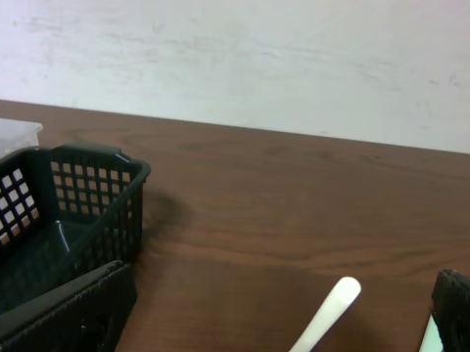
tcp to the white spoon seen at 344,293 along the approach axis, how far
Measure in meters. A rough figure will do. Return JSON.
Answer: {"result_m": 0.16}
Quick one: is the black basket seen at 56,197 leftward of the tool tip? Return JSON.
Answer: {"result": true}
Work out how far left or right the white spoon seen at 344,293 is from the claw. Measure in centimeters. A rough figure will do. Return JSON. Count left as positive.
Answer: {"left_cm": -6}
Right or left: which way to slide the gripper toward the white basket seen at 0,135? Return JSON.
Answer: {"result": "left"}
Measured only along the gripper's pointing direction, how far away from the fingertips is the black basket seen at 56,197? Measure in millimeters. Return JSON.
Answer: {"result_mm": 208}
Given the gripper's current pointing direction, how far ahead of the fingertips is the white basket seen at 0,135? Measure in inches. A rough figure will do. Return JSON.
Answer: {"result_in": 10}
